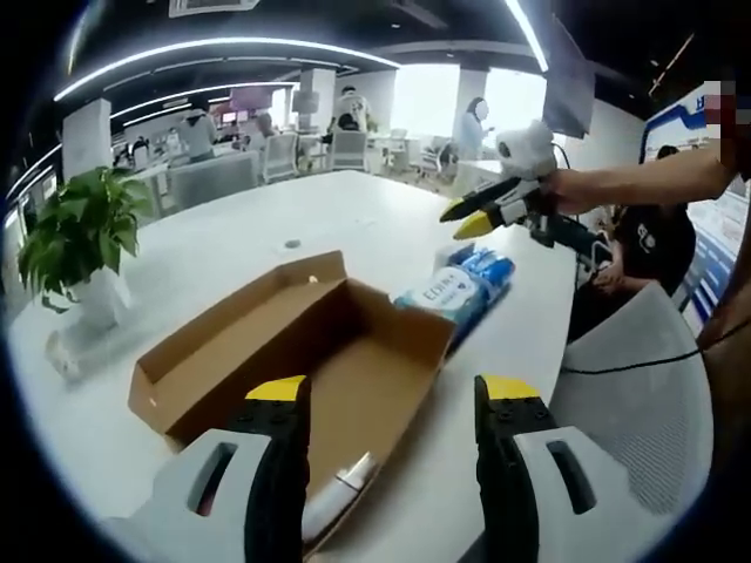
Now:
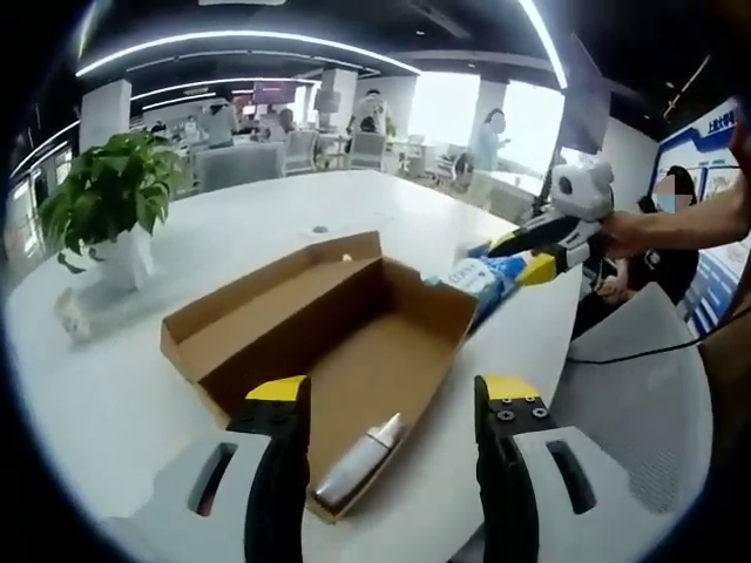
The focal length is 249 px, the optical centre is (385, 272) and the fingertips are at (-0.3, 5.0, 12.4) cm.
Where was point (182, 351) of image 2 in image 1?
[157, 392]
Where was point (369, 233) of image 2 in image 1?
[333, 253]
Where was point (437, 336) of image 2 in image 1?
[413, 360]
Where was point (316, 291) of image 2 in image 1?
[286, 318]
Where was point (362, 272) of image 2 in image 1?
[327, 296]
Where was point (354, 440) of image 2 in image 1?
[323, 482]
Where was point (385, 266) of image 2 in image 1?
[351, 289]
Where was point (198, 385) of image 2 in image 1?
[167, 436]
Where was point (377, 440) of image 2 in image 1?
[345, 482]
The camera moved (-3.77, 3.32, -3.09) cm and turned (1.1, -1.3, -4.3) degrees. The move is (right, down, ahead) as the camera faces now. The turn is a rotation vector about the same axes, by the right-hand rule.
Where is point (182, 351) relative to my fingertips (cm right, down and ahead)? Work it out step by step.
In image 1: (157, 392)
Lens distortion: too large to triangulate
Estimated depth: about 21.5 cm
Right of the camera: about -24.7 cm
Down from the camera: about 9.5 cm
From the fingertips = (right, down, depth) - fingertips = (-24.7, 9.5, 21.5) - (-0.3, 5.0, 12.4) = (-24.4, 4.5, 9.1) cm
Is that point where the fingertips would close? no
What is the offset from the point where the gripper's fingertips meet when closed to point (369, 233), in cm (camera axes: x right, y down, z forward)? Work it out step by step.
In image 1: (333, 253)
Lens distortion: small
With the camera's turn undone = (333, 253) rotated by (-1.1, 1.3, 4.3) degrees = (340, 254)
Shift in x = 340 - 369 = -29 px
Pixels from centre = 340 - 385 = -45 px
Depth = (focal length * move right - pixels from centre * move ahead) / shift = (249 * (-3.77) - (-45) * (-3.09)) / (-29) = (-938.73 - 139.05) / (-29) = -1077.78 / (-29) = 37.2 cm
Right of the camera = (x - centre x) * depth / focal length = (369 - 385) * 37.2 / 249 = -2.4 cm
Down from the camera = (y - centre y) * depth / focal length = (233 - 272) * 37.2 / 249 = -5.8 cm
From the fingertips = (right, down, depth) - fingertips = (-2.4, -5.8, 37.2) - (-0.3, 5.0, 12.4) = (-2.1, -10.8, 24.8) cm
Is that point where the fingertips would close? no
